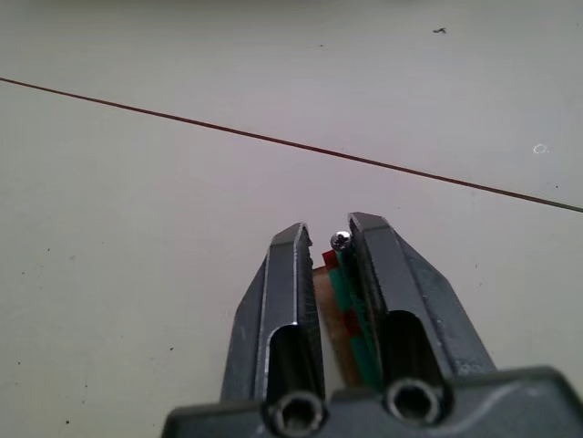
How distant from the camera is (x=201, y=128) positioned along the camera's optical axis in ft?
0.604

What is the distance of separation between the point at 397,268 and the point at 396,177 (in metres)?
0.086

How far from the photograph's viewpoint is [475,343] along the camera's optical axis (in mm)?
59

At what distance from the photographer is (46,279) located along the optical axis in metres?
0.144

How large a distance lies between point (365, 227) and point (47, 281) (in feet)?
0.436

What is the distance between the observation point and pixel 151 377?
0.374 ft

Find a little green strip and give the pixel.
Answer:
[351, 315]

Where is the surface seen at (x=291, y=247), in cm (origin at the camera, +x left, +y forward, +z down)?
(0.1, 8.3, 0.6)

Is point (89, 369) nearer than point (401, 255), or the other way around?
point (401, 255)

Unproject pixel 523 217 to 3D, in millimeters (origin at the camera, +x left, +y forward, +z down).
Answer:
(-84, 130, -1)

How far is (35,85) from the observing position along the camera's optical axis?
23.6 centimetres

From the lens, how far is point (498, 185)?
139 millimetres

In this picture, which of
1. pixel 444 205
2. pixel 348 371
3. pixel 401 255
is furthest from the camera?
pixel 444 205

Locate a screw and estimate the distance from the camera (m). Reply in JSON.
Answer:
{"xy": [340, 241], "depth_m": 0.099}

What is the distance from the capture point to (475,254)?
12.5cm

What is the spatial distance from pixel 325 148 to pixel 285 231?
0.251 feet

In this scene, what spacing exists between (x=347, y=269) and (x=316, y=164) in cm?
7.2

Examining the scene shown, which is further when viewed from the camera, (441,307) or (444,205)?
(444,205)

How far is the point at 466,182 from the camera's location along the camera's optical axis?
14.2 cm
